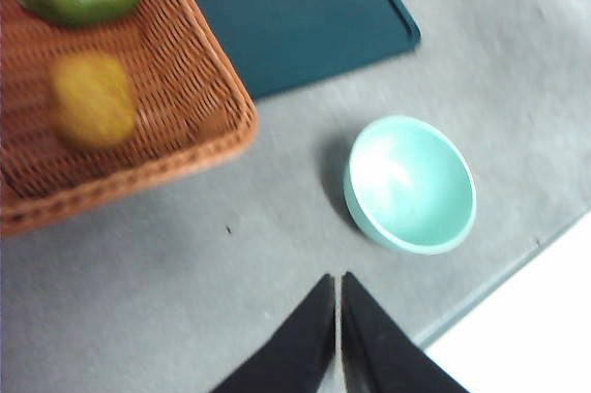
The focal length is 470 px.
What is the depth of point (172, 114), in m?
0.38
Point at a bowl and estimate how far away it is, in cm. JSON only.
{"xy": [411, 185], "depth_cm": 45.8}
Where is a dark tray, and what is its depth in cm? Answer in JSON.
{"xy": [295, 12], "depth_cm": 47.9}
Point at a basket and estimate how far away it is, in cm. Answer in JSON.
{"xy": [125, 123], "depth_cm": 31.6}
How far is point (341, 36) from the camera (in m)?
0.49
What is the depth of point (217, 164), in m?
0.38
